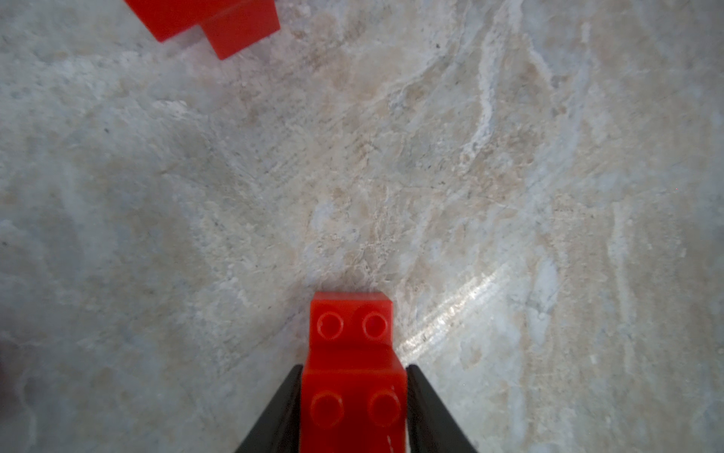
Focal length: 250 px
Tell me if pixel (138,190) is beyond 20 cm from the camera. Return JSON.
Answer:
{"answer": false}
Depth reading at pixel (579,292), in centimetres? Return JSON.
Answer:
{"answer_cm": 11.9}
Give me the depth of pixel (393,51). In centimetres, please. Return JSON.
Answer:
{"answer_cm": 11.9}
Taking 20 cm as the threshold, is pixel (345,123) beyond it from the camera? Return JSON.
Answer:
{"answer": false}
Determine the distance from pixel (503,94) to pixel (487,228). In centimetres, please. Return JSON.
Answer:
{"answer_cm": 6.2}
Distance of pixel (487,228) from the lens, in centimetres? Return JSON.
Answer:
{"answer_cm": 11.7}
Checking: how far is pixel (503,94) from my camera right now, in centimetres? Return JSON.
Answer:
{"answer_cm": 12.2}
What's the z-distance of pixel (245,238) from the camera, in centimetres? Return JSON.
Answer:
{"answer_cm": 11.0}
